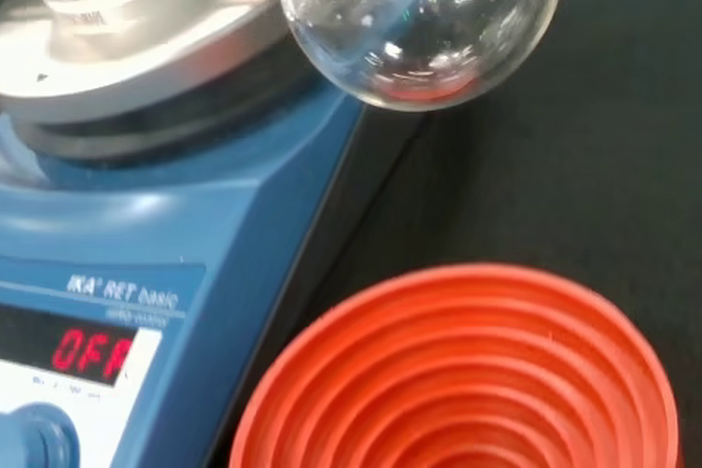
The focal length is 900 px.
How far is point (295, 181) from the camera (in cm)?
26.8
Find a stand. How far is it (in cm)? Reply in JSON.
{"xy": [471, 430], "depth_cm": 21.9}
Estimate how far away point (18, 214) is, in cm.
29.1
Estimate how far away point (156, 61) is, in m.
0.269
